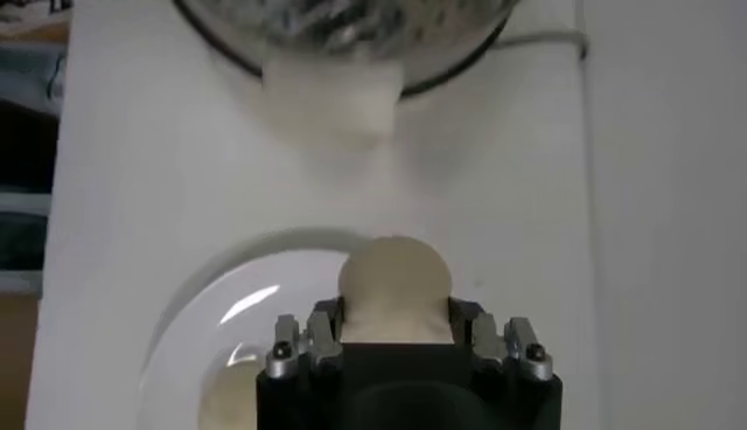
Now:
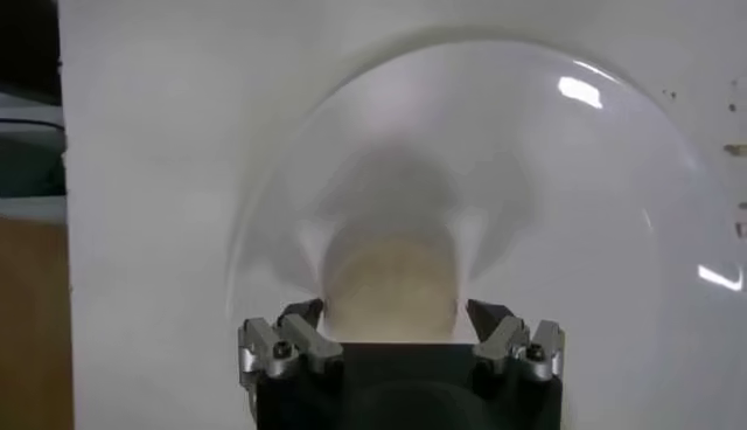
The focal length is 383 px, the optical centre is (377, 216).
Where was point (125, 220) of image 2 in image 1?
[76, 348]
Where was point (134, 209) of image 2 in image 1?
[83, 342]
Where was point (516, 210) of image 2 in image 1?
hidden
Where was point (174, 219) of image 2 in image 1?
[109, 348]
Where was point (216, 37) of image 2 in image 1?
[151, 237]
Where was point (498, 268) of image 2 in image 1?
hidden
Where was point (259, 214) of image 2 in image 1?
[162, 351]
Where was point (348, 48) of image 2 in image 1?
[232, 248]
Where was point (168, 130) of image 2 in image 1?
[113, 292]
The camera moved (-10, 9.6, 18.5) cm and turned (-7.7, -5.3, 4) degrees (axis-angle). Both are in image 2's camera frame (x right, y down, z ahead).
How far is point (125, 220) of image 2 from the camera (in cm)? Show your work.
Same point in image 1: (76, 348)
Lens distortion: small
Without the rotation = (76, 348) rotated by (7.7, 5.3, -4) degrees = (146, 304)
Parallax in y = 304 - 220 = 84 px
Pixels from centre = 304 - 216 = 88 px
Depth = (focal length * move down - pixels from centre * move ahead) / parallax = (383 * 9.6 - 88 * 18.5) / 84 = (3676.8 - 1628) / 84 = 2048.8 / 84 = 24.4 cm
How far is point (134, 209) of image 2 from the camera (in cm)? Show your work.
Same point in image 1: (83, 342)
Lens distortion: small
Without the rotation = (83, 342) rotated by (7.7, 5.3, -4) degrees = (151, 298)
Parallax in y = 298 - 209 = 89 px
Pixels from centre = 298 - 216 = 82 px
Depth = (focal length * move down - pixels from centre * move ahead) / parallax = (383 * 9.6 - 82 * 18.5) / 89 = (3676.8 - 1517) / 89 = 2159.8 / 89 = 24.3 cm
